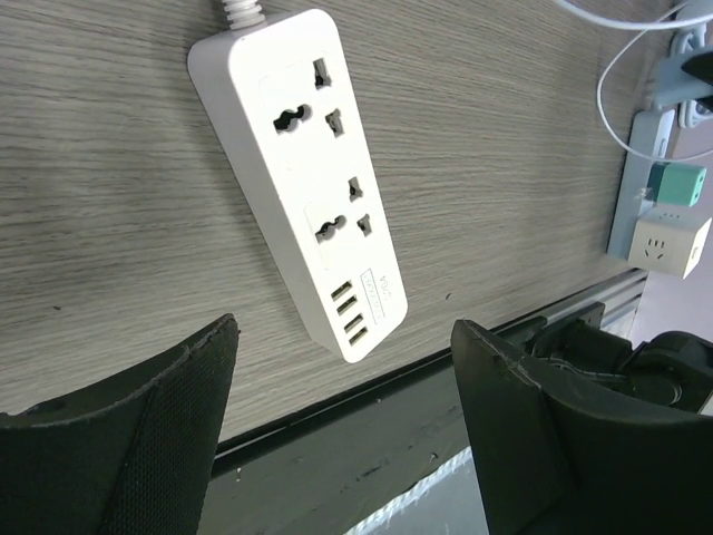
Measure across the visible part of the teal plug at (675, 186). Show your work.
Real size ≈ 4.3 cm
Endpoints: (673, 204), (679, 164)
Apparent size = √((679 - 673)² + (204 - 164)²) = 40 px
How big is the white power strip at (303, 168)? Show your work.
Real size ≈ 15.7 cm
Endpoints: (254, 25), (368, 353)
Apparent size = √((368 - 254)² + (353 - 25)²) = 347 px
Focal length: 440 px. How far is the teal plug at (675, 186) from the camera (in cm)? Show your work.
Distance from the camera = focal length × real size / apparent size = 440 × 4.3 / 40 = 47.3 cm
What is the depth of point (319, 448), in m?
0.276
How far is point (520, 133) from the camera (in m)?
0.326
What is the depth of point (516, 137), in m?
0.323
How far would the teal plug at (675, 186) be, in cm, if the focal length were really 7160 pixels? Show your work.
Distance from the camera = focal length × real size / apparent size = 7160 × 4.3 / 40 = 769.7 cm
